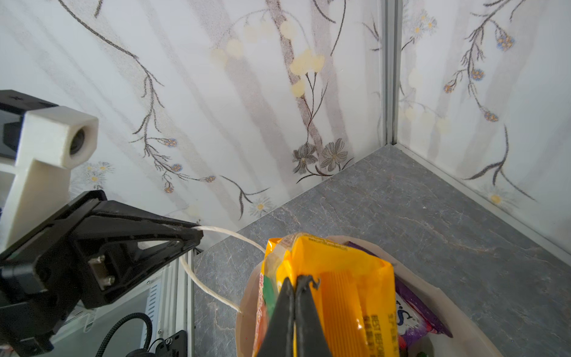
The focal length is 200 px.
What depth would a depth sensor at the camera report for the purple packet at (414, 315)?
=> The distance from the camera to the purple packet at (414, 315) comes out to 19.6 cm.
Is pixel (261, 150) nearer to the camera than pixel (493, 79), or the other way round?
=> In the comparison between pixel (493, 79) and pixel (261, 150), the closer to the camera is pixel (493, 79).
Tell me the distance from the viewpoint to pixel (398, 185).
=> The range from the camera to pixel (398, 185) is 55.4 cm.
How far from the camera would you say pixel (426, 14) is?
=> The image puts pixel (426, 14) at a depth of 40.7 cm.
